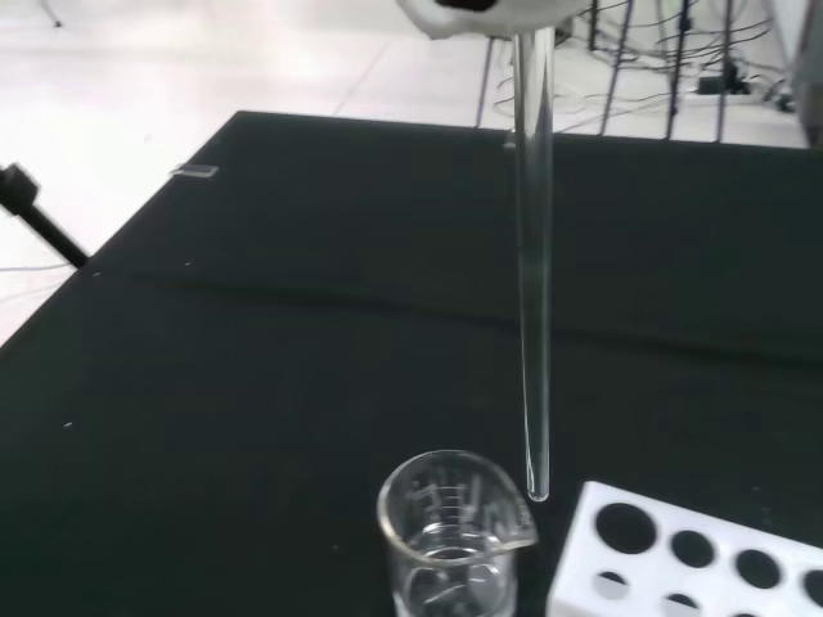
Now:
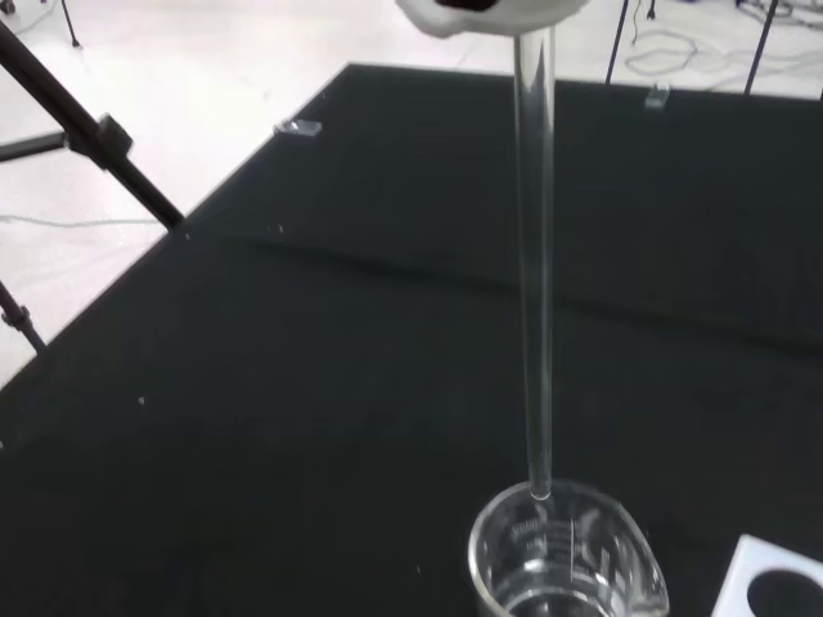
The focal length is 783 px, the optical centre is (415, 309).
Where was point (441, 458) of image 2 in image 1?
[349, 455]
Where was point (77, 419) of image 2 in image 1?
[4, 448]
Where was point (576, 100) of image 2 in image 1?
[444, 144]
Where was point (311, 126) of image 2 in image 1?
[208, 169]
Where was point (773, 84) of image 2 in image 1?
[623, 124]
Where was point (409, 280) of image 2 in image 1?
[310, 306]
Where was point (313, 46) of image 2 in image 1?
[192, 91]
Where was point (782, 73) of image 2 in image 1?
[631, 114]
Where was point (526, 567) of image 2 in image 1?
[427, 529]
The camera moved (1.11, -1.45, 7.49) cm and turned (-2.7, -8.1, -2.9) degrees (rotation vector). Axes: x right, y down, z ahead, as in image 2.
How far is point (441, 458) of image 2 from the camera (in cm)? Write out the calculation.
Match in image 1: (349, 455)
Lens distortion: small
With the camera's turn undone = (349, 455) rotated by (2.7, 8.1, 2.9) degrees = (454, 416)
Parallax in y = 416 - 458 = -42 px
Pixels from centre = 416 - 309 = 107 px
Depth = (focal length · move down - pixels from centre · move ahead) / parallax = (783 · (-1.45) - 107 · 7.49) / (-42) = (-1135.35 - 801.43) / (-42) = -1936.78 / (-42) = 46.1 cm
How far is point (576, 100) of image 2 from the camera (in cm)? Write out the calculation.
Match in image 1: (444, 144)
Lens distortion: small
With the camera's turn undone = (444, 144) rotated by (2.7, 8.1, 2.9) degrees = (567, 107)
Parallax in x = 567 - 576 = -9 px, too small to triangulate
Depth by eye ≈ 76.3 cm
